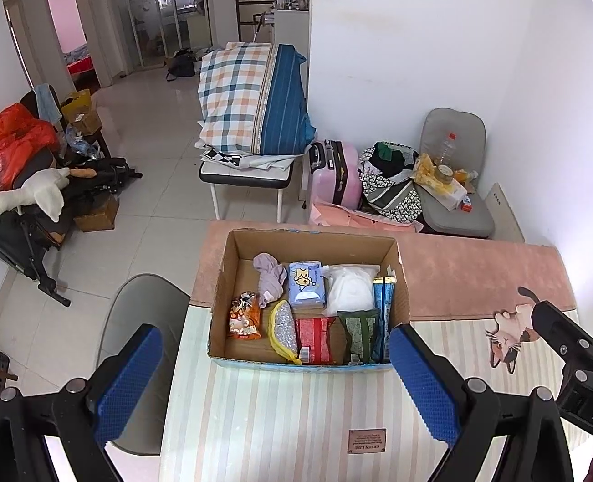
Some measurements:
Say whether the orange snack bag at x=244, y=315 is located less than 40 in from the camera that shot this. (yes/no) Yes.
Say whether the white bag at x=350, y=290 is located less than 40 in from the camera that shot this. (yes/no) Yes.
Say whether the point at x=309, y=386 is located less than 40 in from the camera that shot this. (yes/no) Yes.
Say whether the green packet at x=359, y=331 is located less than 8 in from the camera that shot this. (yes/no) No.
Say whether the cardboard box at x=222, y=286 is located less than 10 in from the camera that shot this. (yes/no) No.
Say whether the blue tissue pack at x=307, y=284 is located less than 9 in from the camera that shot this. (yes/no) No.
